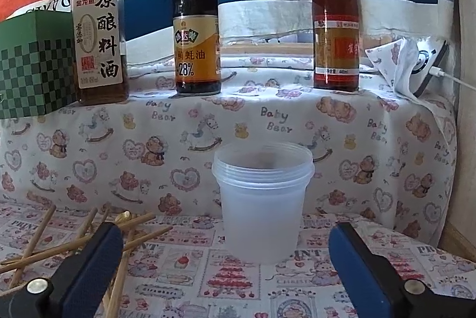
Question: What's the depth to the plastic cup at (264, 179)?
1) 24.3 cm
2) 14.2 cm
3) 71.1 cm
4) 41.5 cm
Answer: 1

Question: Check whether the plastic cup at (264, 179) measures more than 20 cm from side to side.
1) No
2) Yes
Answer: 1

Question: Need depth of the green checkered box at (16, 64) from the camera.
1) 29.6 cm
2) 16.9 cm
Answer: 1

